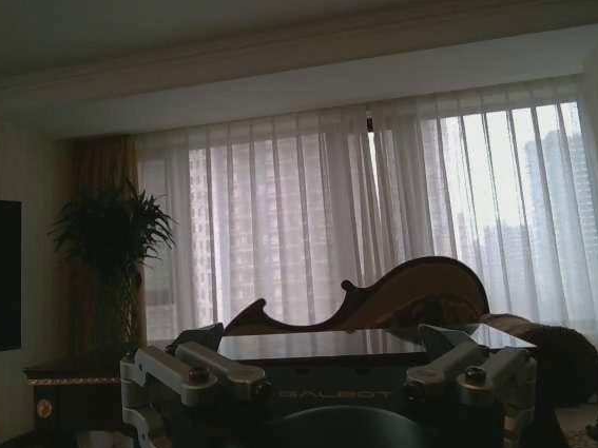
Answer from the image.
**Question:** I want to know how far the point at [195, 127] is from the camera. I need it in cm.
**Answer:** 348.3 cm

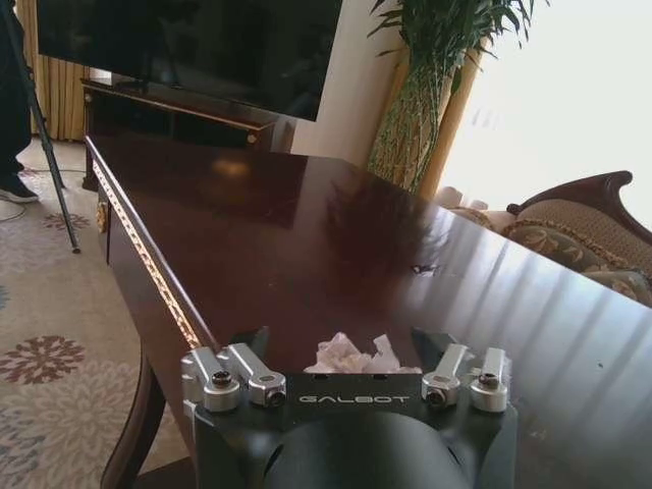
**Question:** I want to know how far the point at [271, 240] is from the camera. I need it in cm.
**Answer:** 36.5 cm

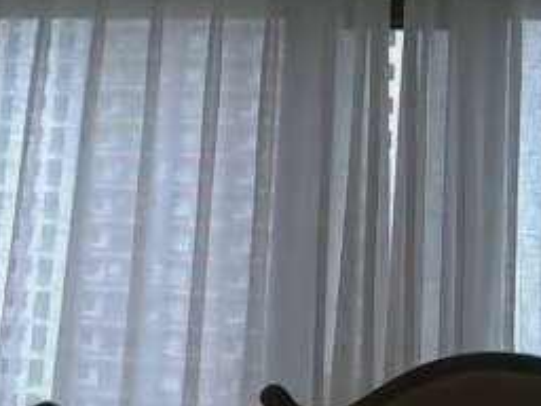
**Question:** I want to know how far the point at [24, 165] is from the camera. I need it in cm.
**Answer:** 266.6 cm

